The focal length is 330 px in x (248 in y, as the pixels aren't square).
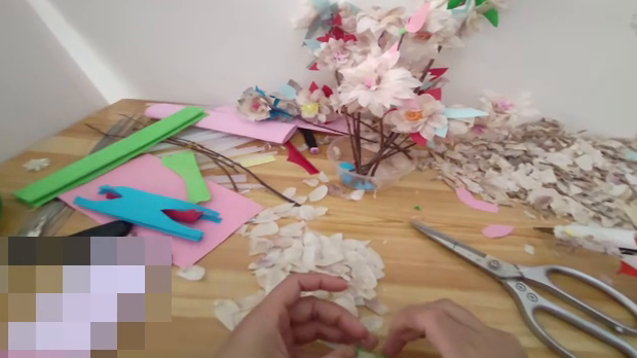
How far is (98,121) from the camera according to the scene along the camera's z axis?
1.764 feet

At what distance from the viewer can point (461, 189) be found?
0.442 m

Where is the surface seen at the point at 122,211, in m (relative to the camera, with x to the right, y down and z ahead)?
(-0.205, 0.040, 0.382)

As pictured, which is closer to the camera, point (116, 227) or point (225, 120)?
point (116, 227)

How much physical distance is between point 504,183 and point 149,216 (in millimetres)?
431

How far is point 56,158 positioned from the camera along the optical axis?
47.0 centimetres

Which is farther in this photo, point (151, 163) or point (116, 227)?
point (151, 163)

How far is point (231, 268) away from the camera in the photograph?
351 mm

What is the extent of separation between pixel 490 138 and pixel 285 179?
1.172 feet

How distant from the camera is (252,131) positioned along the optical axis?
50.1 centimetres

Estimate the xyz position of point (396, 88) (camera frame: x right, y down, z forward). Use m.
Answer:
(0.080, -0.122, 0.313)

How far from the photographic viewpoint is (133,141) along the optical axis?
462 mm

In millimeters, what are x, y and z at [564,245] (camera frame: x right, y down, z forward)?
(261, 92, 358)

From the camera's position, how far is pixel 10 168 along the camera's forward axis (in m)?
0.445

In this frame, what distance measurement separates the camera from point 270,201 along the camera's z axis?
0.414 metres

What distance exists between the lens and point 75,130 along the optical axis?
1.690 ft

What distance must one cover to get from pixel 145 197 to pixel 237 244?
0.391 feet

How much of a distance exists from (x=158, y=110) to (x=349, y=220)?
0.399 metres

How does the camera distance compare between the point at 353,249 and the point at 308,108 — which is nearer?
the point at 353,249

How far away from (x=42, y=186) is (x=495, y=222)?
52.1 cm

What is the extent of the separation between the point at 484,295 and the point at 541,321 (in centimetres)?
4.8

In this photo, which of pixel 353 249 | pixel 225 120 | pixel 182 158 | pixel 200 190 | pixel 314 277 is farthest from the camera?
pixel 225 120

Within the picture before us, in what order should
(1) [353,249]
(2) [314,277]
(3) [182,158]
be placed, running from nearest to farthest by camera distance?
(2) [314,277] < (1) [353,249] < (3) [182,158]
